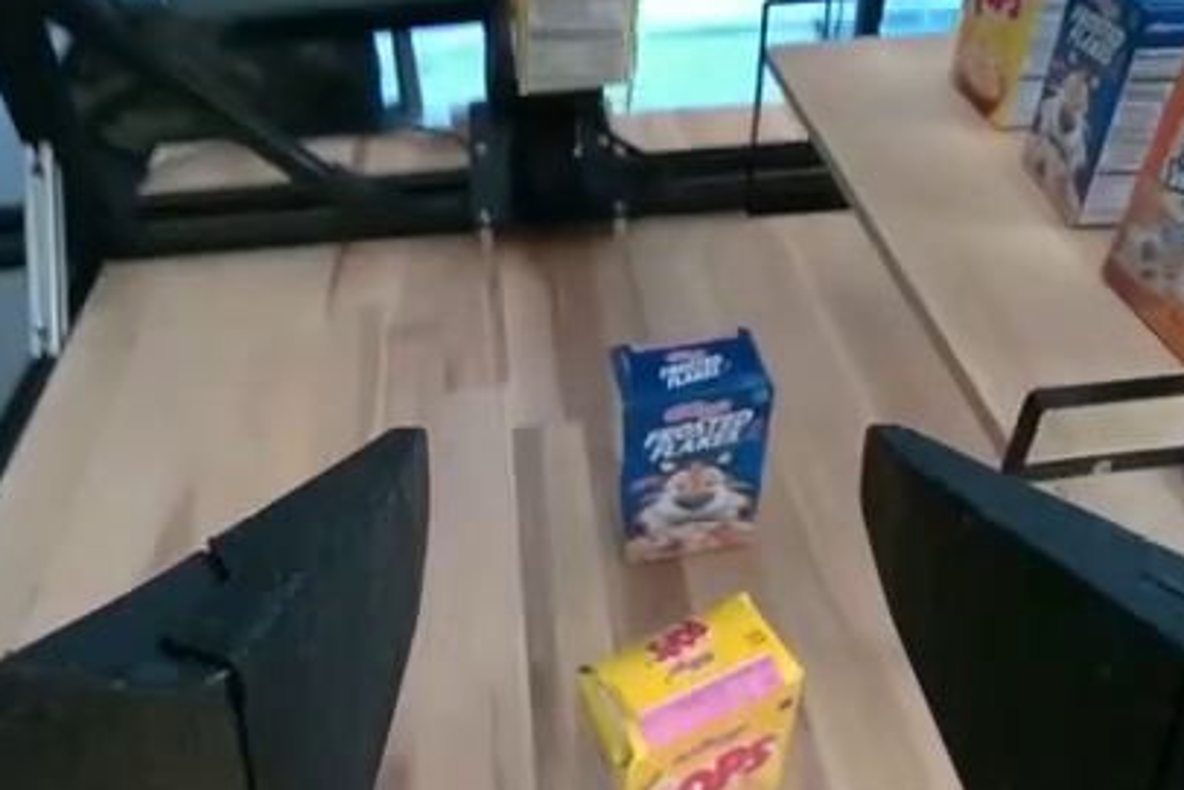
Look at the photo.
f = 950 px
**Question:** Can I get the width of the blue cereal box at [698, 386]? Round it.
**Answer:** approx. 7 centimetres

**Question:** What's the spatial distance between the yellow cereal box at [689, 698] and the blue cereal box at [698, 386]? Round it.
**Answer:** approx. 16 centimetres

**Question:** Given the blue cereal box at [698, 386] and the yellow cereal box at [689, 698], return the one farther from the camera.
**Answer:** the blue cereal box

